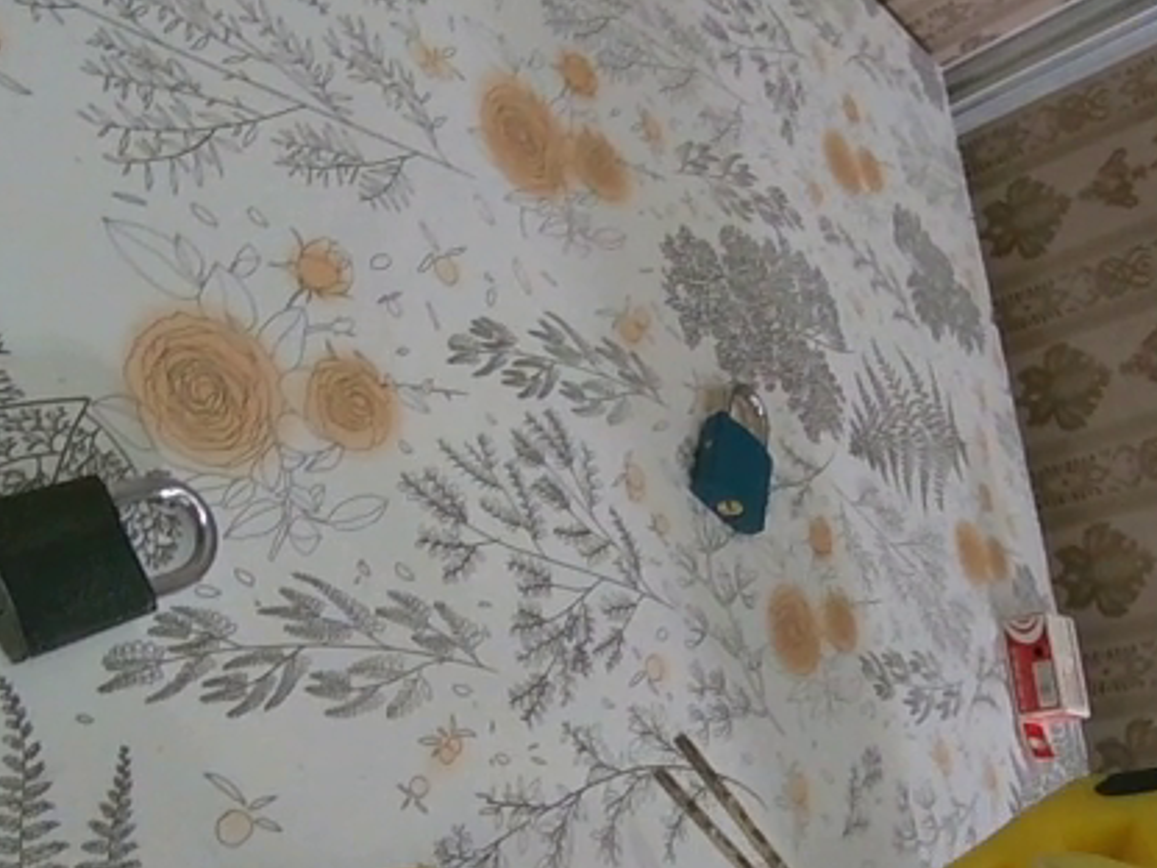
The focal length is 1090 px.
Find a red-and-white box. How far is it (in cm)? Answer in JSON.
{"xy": [1044, 685], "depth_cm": 62.7}
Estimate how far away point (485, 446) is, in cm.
33.6
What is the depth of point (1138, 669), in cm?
75.7
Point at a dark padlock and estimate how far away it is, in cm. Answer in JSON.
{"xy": [70, 560], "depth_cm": 21.4}
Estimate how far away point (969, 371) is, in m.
0.72
